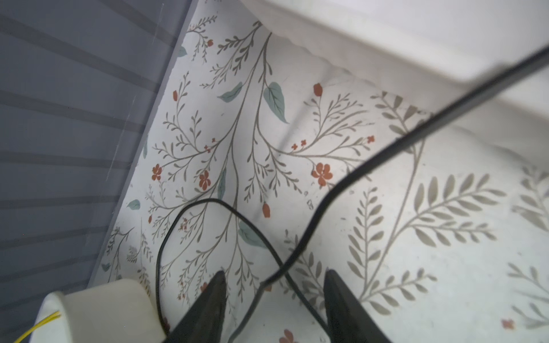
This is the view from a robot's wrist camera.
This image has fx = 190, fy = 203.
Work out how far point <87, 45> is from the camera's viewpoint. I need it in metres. 0.185 metres from the camera.
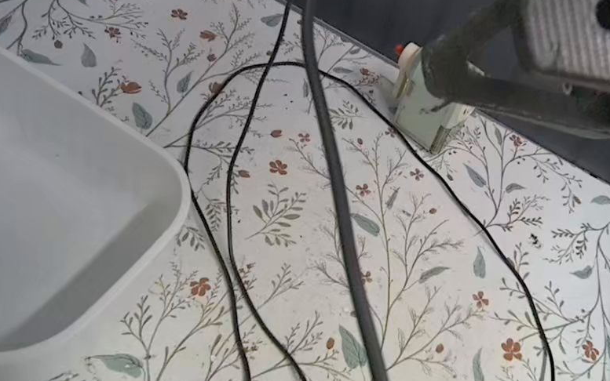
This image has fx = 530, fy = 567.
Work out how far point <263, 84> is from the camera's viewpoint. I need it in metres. 0.545 metres from the camera.
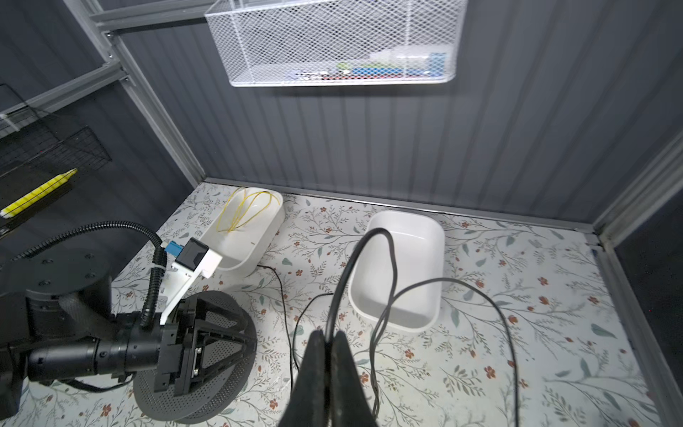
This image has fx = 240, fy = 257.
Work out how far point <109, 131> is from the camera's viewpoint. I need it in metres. 0.652 metres from the camera.
